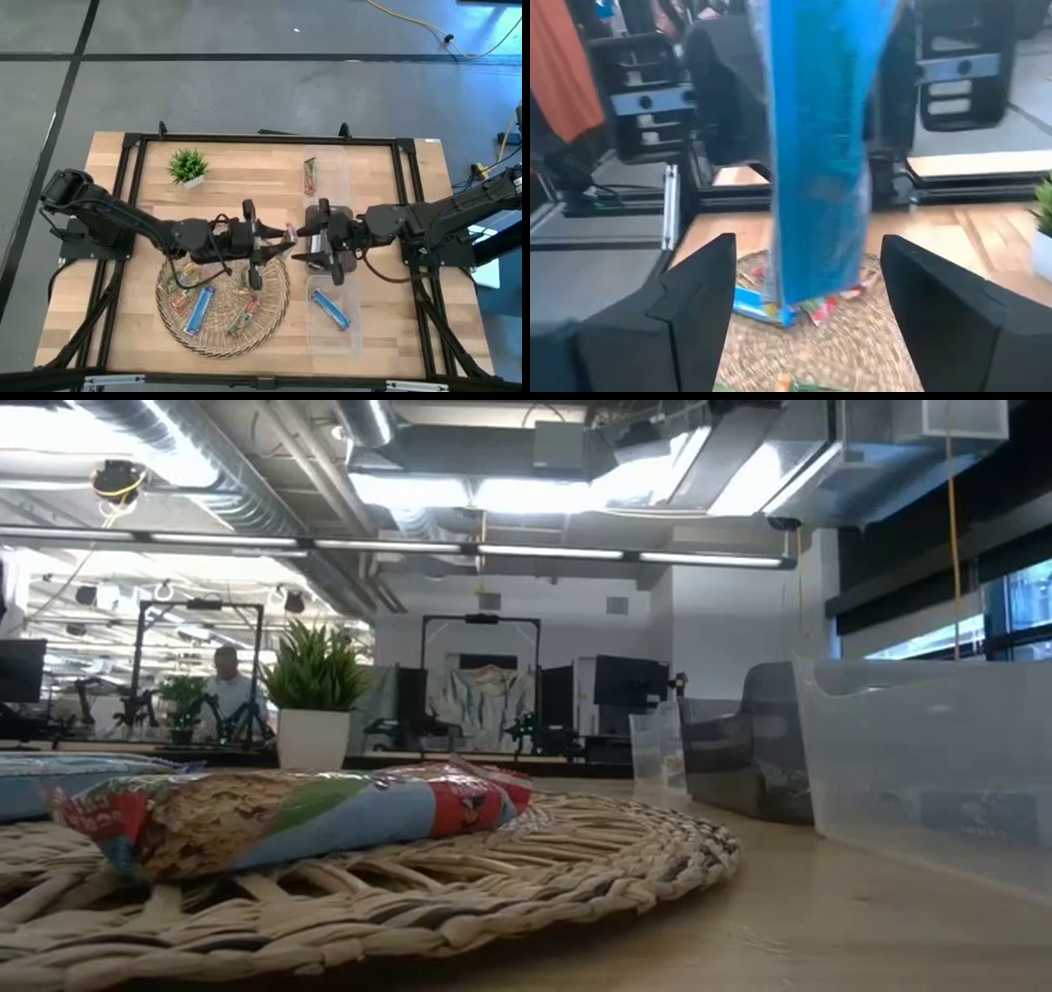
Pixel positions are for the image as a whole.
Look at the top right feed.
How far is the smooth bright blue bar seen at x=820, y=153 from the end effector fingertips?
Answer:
About 3.3 cm straight-line.
